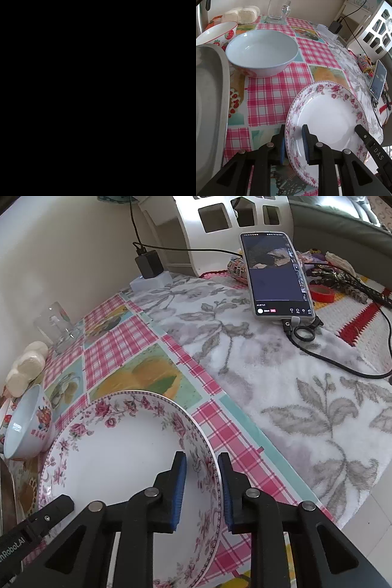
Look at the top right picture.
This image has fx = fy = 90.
Looking through the camera, point (351,64) is about 29.5 cm away.
The large pale blue bowl @ (261,51) sits 14.6 cm from the camera.
The depth at point (351,171) is 4.0 cm.
Between point (254,92) and point (286,70), the one more in the foreground is point (254,92).
Point (244,78) sits deeper in the scene than point (262,130), by 2.6 cm.
